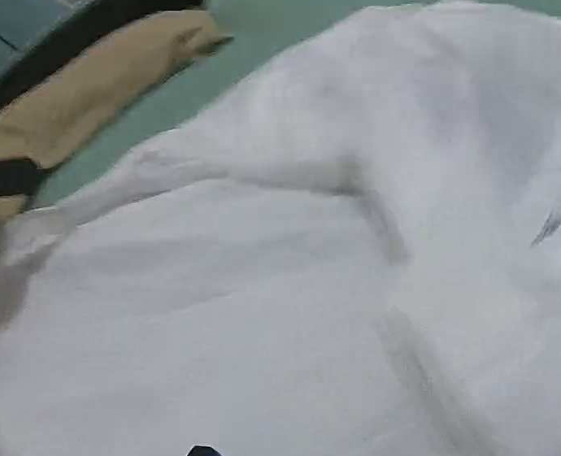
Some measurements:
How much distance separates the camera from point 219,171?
roughly 22.1 cm

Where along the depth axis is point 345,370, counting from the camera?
roughly 13.6 cm

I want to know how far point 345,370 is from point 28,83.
roughly 36.5 cm

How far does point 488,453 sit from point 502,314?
roughly 4.0 cm

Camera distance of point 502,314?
roughly 12.5 cm

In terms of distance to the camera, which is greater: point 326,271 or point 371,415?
point 326,271

